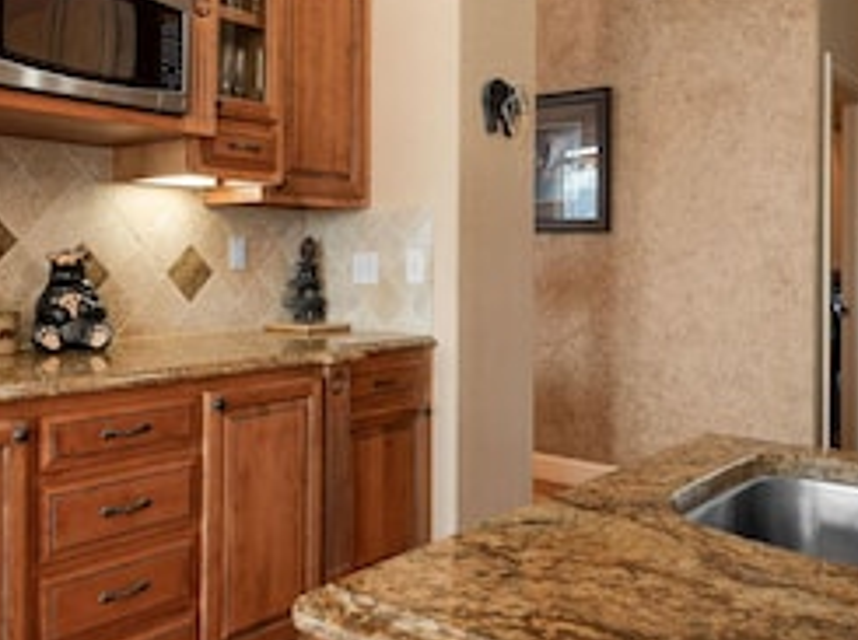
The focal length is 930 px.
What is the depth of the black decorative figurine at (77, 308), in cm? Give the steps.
Opposite edges: (72, 249), (72, 351)
Physical size ~ 27.6 cm
Size in the image = 351 - 249 = 102 px
Depth = focal length * physical size / size in the image = 930 * 27.6 / 102 = 251.6 cm
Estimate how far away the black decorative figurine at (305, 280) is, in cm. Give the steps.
Opposite edges: (308, 234), (308, 327)
Physical size ~ 33.6 cm
Size in the image = 327 - 234 = 93 px
Depth = focal length * physical size / size in the image = 930 * 33.6 / 93 = 336.0 cm
